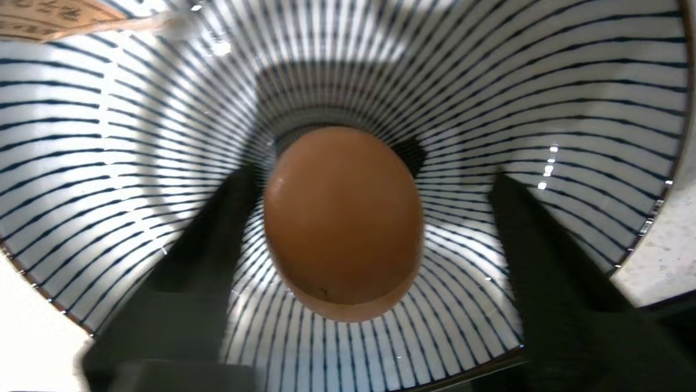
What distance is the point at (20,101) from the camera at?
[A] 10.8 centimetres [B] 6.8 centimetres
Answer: A
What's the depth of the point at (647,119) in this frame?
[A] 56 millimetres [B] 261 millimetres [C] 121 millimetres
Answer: C
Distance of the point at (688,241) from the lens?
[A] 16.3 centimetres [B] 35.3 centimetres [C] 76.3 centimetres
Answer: A
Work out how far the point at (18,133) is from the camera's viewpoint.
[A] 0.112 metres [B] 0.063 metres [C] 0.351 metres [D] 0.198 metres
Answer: A
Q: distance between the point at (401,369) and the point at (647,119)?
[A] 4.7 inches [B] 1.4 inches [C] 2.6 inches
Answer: A
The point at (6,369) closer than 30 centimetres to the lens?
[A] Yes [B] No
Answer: A
